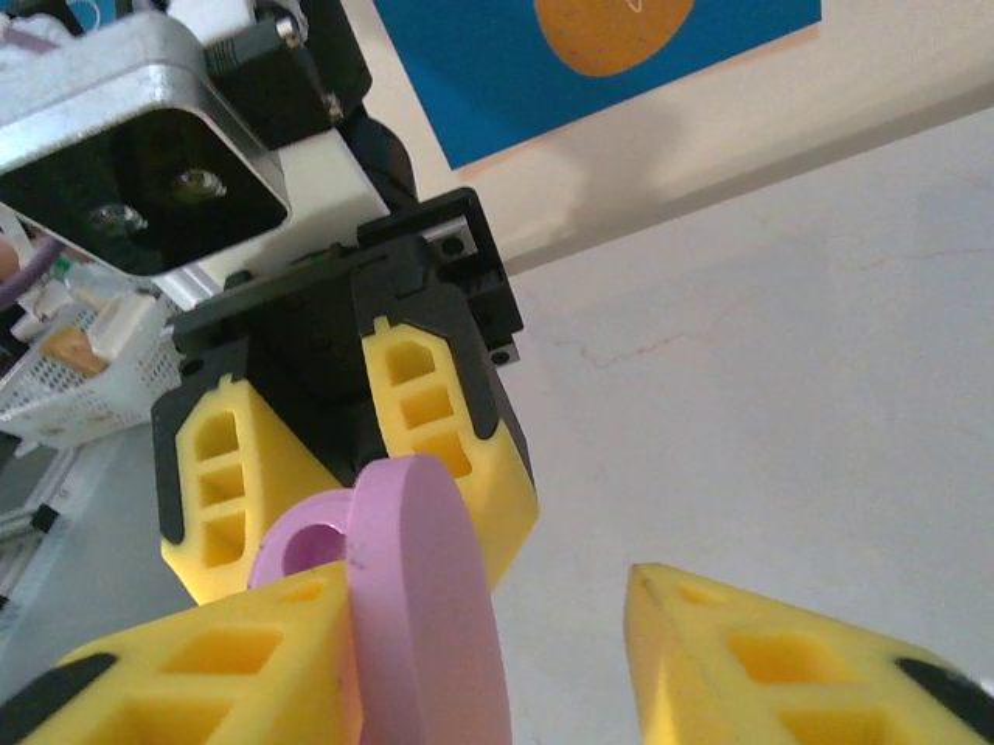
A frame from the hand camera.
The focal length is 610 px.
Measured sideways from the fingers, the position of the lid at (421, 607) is 11 mm left.
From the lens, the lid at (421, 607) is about 81 mm away.
